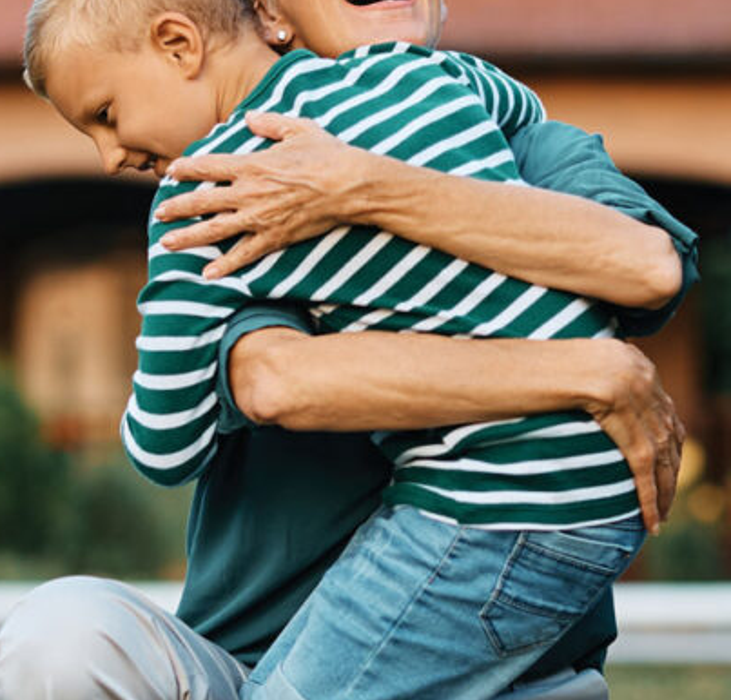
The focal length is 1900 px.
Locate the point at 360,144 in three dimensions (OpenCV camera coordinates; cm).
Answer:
(-1, -25, 234)

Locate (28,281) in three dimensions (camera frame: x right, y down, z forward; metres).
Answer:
(-3.53, -0.71, 19.74)

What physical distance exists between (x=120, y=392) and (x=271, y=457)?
17435 millimetres

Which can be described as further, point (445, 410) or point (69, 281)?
point (69, 281)

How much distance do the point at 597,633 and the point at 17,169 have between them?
13618mm

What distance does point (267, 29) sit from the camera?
2.66 metres

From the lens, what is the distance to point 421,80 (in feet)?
7.78

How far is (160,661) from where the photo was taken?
234cm

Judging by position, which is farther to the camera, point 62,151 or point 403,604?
point 62,151

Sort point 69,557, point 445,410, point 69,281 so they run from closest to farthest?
point 445,410 → point 69,557 → point 69,281

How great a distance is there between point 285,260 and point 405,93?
266 millimetres

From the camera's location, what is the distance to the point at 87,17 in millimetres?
2419

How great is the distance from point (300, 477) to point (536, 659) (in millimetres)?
386

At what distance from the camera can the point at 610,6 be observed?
649 inches

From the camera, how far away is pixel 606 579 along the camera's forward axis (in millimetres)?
2330

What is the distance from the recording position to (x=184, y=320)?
2261mm

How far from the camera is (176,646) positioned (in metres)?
2.39

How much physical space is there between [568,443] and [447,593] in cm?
23

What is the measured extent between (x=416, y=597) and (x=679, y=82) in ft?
46.5

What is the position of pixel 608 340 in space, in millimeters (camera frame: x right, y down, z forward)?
(293, -12, 2317)

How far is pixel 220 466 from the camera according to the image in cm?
255

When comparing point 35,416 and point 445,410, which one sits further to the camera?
point 35,416

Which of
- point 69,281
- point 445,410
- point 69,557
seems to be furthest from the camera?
point 69,281
